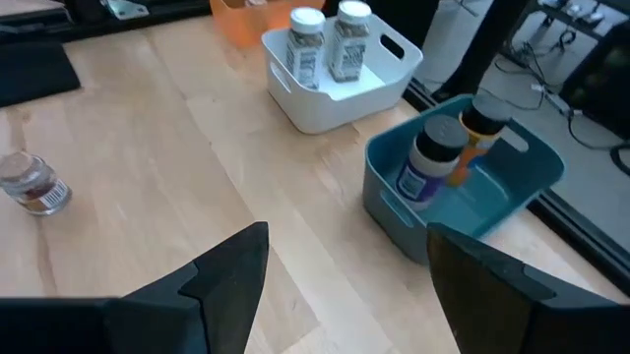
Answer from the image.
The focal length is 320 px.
**For a straight-on approach to the white-lidded jar @ 305,47, what lateral and vertical repositioning does the gripper need first?**
Go 28mm to the left and 70mm up.

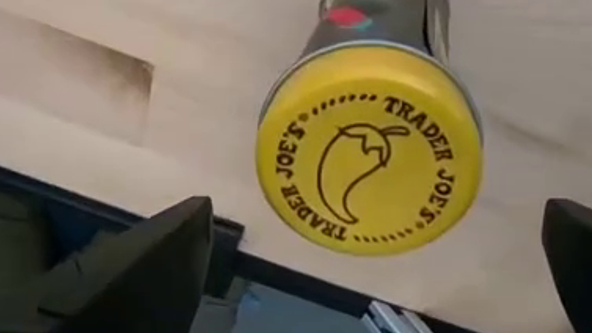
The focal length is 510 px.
**For a straight-on approach to the yellow lid, what lateral and vertical repositioning does the gripper need first?**
Go 2mm to the left and 13mm up.

